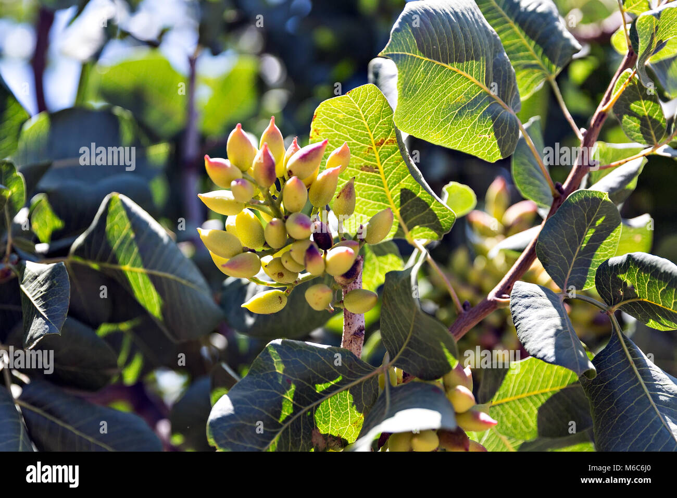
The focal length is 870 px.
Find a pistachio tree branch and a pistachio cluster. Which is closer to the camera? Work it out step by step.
Pistachio tree branch: at (566, 190), depth ≈ 37.7 cm
Pistachio cluster: at (288, 220), depth ≈ 31.0 cm
Comparison: 31.0 < 37.7
Closer to the camera: pistachio cluster
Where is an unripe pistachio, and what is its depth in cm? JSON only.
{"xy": [273, 143], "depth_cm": 32.3}
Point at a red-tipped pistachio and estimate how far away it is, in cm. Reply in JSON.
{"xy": [240, 149], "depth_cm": 31.8}
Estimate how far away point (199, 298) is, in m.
0.410
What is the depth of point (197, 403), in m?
0.496
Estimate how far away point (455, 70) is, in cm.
34.3
